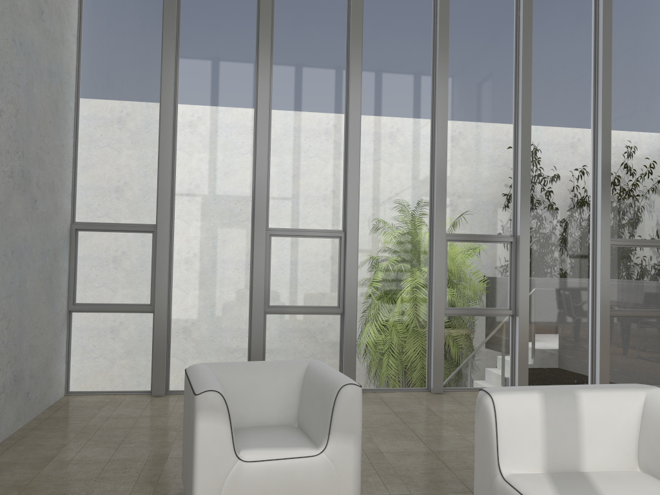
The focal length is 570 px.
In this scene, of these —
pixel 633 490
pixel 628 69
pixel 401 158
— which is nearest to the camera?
pixel 633 490

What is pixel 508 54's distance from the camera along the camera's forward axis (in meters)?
6.10

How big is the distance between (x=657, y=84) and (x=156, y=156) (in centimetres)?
546

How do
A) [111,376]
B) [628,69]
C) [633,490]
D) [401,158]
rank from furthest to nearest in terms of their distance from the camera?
1. [628,69]
2. [401,158]
3. [111,376]
4. [633,490]

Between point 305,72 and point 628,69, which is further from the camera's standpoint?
point 628,69

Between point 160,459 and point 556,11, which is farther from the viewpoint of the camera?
point 556,11

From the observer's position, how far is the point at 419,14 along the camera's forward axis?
5.97 m

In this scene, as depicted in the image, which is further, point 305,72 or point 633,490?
point 305,72

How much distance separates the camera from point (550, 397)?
2.68m

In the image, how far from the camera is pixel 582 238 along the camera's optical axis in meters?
6.17

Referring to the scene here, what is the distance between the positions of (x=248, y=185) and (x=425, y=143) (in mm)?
1885

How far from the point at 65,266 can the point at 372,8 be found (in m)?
3.96

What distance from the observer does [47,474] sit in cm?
340

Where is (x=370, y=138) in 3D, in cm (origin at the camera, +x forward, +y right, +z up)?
(586, 42, 112)

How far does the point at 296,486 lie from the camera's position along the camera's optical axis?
106 inches

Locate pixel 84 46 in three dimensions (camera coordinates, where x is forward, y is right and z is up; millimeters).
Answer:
(5480, -2357, 1931)

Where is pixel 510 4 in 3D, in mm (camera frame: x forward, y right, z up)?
(6121, 1936, 2599)

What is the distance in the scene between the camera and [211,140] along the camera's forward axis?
222 inches

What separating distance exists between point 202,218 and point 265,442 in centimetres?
316

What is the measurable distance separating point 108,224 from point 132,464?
103 inches

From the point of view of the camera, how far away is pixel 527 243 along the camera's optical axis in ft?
19.5

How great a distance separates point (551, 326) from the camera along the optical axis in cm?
609

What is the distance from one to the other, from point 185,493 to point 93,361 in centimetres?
298
